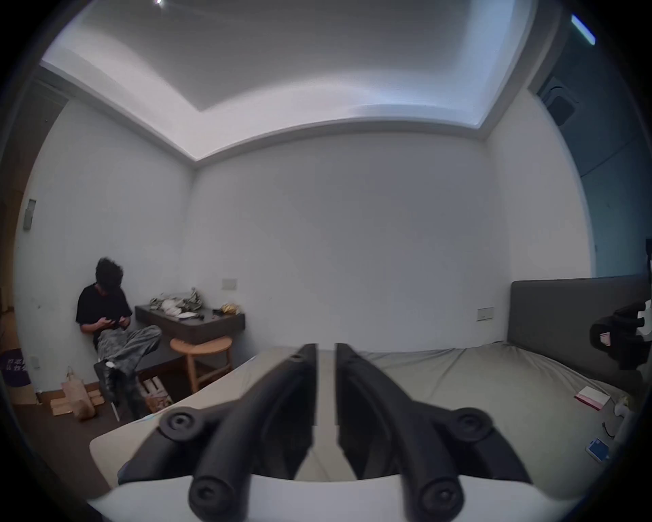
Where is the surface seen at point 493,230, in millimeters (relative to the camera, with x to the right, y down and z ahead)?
(1381, -259, 1193)

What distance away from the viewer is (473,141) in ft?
4.14

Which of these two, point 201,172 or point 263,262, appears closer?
point 263,262

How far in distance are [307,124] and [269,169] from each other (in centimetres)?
55.3

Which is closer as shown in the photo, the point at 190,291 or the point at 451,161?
the point at 451,161

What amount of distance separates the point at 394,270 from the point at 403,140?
116.5 cm

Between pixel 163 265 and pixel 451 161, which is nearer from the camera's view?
pixel 451 161

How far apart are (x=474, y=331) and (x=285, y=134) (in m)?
2.35

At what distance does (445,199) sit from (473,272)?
1.999 feet

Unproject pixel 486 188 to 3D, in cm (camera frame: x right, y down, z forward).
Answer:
(139.4, -64.1, 122.4)

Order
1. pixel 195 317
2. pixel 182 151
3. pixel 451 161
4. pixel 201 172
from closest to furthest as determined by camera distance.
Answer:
pixel 195 317, pixel 451 161, pixel 182 151, pixel 201 172

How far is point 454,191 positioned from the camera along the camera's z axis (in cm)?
129.0

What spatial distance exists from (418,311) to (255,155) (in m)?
2.05

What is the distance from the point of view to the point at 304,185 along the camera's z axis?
5.091ft

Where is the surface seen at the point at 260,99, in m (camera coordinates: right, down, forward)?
(-0.640, -1.575, 1.362)

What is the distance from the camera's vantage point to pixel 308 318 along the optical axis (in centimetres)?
144.5

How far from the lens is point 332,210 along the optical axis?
148.1 cm

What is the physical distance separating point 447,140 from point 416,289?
4.585ft

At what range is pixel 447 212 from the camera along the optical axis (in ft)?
4.25

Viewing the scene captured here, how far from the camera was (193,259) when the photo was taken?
5.733ft

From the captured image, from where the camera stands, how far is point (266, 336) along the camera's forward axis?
4.937ft

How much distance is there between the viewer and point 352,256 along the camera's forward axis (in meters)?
1.42

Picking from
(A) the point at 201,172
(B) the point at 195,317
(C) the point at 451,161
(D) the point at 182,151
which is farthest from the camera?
(A) the point at 201,172
